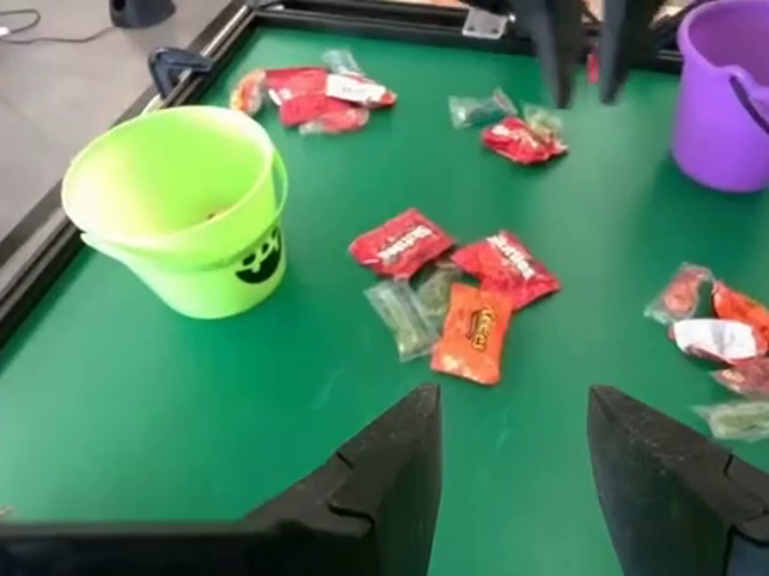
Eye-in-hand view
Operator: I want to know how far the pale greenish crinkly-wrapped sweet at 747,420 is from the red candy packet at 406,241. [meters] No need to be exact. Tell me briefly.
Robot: Roughly 0.32 meters in a straight line.
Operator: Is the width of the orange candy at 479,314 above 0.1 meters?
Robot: No
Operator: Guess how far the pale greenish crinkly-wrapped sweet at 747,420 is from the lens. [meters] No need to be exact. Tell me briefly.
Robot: Estimated at 0.41 meters.
